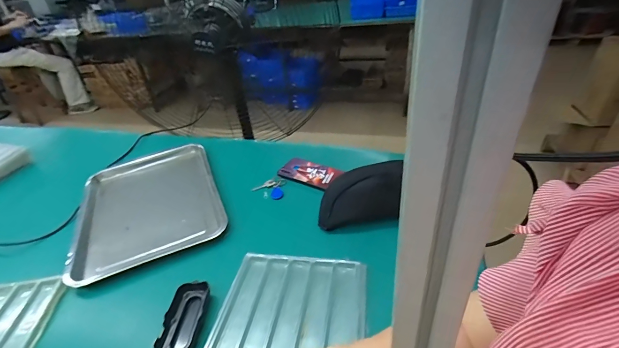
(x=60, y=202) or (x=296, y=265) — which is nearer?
(x=296, y=265)

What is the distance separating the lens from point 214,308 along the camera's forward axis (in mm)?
501

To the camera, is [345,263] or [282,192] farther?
[282,192]

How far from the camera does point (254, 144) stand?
89.8cm

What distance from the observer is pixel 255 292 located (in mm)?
514

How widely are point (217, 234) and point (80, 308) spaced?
0.24 metres

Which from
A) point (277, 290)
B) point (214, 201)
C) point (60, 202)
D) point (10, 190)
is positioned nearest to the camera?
point (277, 290)

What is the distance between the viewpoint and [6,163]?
33.83 inches

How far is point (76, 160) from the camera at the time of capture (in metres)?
1.01

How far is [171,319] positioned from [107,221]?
311 millimetres

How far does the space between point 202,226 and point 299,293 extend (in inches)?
9.98

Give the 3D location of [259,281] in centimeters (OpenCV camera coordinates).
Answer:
(-8.4, 17.9, 52.4)

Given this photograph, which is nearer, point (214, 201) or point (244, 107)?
point (214, 201)

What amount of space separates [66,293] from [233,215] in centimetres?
30.2

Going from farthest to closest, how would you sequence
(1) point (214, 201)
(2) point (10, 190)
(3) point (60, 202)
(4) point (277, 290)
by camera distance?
(3) point (60, 202), (2) point (10, 190), (1) point (214, 201), (4) point (277, 290)

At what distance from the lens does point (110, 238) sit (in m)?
0.62

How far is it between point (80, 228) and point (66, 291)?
0.14 metres

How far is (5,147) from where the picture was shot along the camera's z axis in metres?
0.89

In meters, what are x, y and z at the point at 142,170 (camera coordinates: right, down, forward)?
(-0.434, -0.008, 0.817)

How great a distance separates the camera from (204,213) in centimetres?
65.9

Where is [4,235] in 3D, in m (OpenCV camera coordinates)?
(-0.775, 0.156, 0.802)

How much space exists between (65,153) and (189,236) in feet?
2.22

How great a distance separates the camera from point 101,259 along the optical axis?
58.1 cm
